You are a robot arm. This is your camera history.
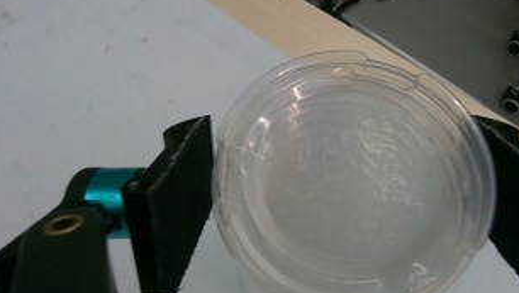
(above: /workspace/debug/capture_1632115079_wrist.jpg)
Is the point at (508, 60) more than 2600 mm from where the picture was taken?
No
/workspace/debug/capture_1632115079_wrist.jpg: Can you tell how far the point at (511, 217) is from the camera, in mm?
80
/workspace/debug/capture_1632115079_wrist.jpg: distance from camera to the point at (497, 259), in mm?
221
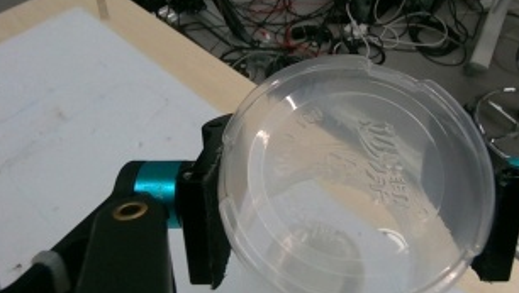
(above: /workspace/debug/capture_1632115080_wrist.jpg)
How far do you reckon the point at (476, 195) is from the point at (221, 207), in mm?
56
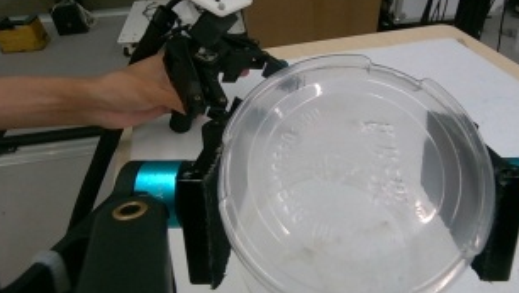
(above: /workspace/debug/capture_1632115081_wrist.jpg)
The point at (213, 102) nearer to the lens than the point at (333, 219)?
No
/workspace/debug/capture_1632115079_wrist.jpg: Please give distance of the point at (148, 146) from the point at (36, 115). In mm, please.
96
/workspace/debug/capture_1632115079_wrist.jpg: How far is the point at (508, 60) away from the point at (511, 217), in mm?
1238
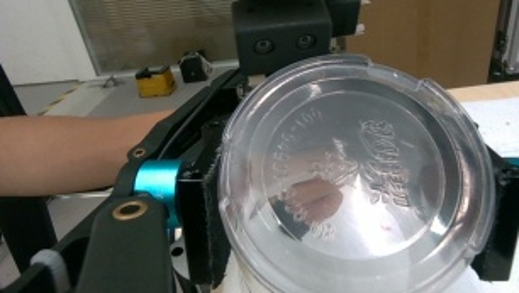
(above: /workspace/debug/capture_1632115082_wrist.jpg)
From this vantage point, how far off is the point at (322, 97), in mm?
89
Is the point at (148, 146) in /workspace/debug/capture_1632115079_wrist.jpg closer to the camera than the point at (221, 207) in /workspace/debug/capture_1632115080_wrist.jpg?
No
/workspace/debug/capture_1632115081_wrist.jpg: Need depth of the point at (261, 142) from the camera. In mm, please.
89
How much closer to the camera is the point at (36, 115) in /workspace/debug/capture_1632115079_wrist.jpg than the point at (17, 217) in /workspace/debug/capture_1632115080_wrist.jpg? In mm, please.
93
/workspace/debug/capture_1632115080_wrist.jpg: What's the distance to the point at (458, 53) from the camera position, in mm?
1415
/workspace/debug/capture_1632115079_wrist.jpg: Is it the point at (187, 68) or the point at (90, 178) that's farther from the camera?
point at (187, 68)
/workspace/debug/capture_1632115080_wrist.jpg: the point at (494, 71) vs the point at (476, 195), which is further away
point at (494, 71)
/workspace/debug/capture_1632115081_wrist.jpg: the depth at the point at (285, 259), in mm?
82
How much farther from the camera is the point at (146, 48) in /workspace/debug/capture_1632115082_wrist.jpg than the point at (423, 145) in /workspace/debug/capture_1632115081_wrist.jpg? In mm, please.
2560
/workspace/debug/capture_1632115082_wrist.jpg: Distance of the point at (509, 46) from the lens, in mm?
1712
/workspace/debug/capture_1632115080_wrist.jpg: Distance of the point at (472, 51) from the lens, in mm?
1399
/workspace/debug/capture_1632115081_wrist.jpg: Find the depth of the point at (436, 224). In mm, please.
80
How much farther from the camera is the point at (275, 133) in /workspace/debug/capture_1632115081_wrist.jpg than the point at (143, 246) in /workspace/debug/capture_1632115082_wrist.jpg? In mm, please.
26
